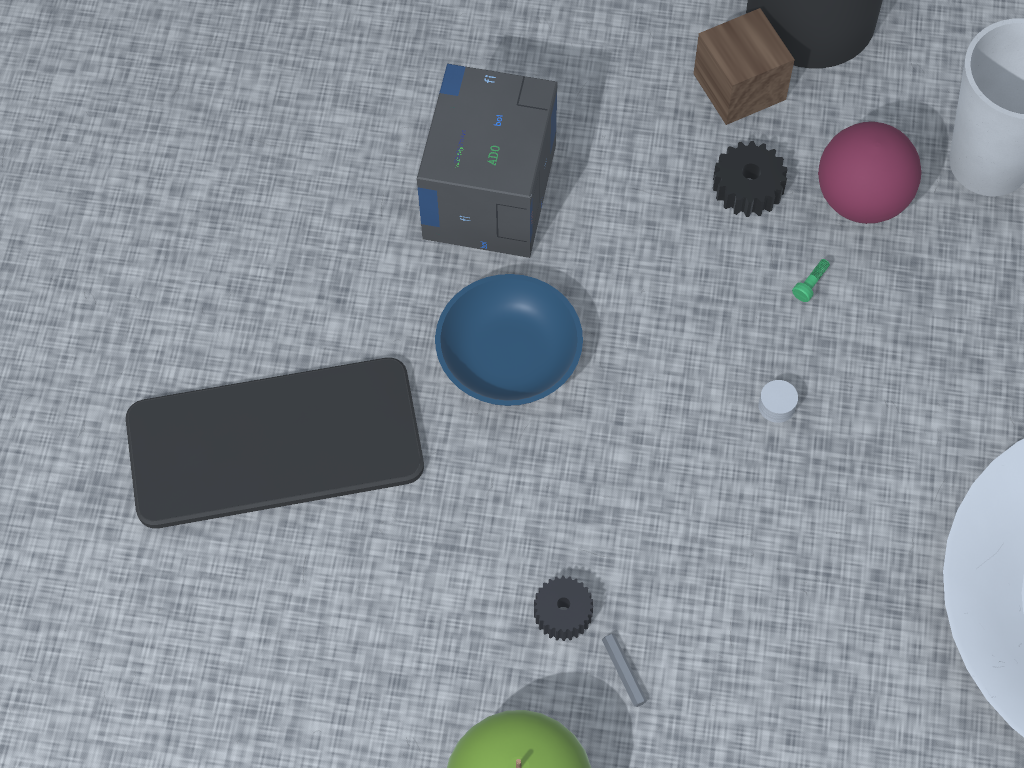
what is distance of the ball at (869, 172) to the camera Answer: 41.6 inches
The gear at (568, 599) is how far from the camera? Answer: 39.0 inches
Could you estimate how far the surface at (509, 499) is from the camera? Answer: 40.5 inches
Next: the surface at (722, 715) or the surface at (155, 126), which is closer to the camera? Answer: the surface at (722, 715)
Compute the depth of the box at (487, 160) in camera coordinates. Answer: 41.1 inches
